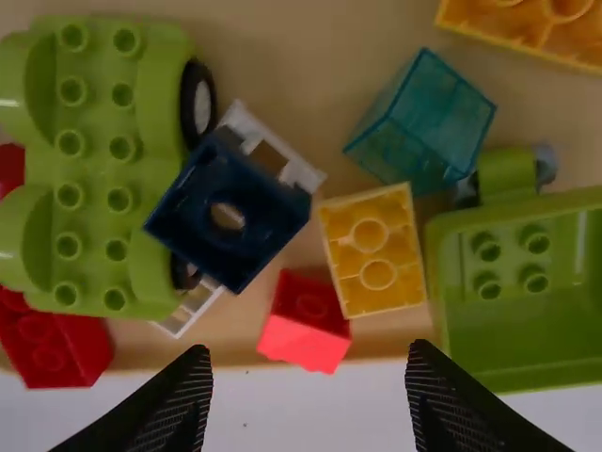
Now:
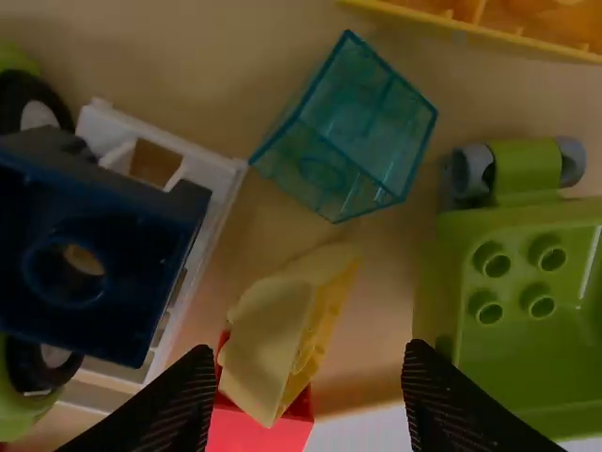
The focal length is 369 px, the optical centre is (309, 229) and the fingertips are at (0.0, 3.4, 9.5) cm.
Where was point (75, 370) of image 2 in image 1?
[199, 282]
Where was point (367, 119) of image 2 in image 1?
[439, 114]
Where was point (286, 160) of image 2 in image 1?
[372, 149]
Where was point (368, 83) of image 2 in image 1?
[438, 87]
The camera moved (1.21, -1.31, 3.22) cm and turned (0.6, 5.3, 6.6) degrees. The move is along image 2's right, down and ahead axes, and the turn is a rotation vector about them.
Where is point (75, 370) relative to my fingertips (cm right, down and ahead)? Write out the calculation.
Same point in image 1: (199, 282)
Lens distortion: small
With the camera's turn undone = (199, 282) rotated by (-0.6, -5.3, -6.6) degrees = (168, 302)
Parallax in x = 168 - 75 = 93 px
Pixels from centre = 168 - 309 = -141 px
Depth = (focal length · move right - pixels from centre · move ahead) / parallax = (369 · 1.21 - (-141) · 3.22) / 93 = (446.49 - (-454.02)) / 93 = 900.51 / 93 = 9.7 cm
Right of the camera = (x - centre x) · depth / focal length = (75 - 309) · 9.7 / 369 = -6.2 cm
Down from the camera = (y - centre y) · depth / focal length = (370 - 229) · 9.7 / 369 = 3.7 cm
Offset = (right, down, depth) - fingertips = (-6.2, 3.7, 9.7) - (0.0, 3.4, 9.5) = (-6.2, 0.3, 0.2) cm
Between the fingers? no
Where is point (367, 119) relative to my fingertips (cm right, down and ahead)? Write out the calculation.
Same point in image 1: (439, 114)
Lens distortion: small
With the camera's turn undone = (439, 114) rotated by (-0.6, -5.3, -6.6) degrees = (388, 109)
Parallax in x = 388 - 367 = 21 px
Pixels from centre = 388 - 309 = 79 px
Depth = (focal length · move right - pixels from centre · move ahead) / parallax = (369 · 1.21 - 79 · 3.22) / 21 = (446.49 - 254.38) / 21 = 192.11 / 21 = 9.1 cm
Right of the camera = (x - centre x) · depth / focal length = (367 - 309) · 9.1 / 369 = 1.4 cm
Down from the camera = (y - centre y) · depth / focal length = (119 - 229) · 9.1 / 369 = -2.7 cm
Offset = (right, down, depth) - fingertips = (1.4, -2.7, 9.1) - (0.0, 3.4, 9.5) = (1.4, -6.1, -0.4) cm
Between the fingers? no
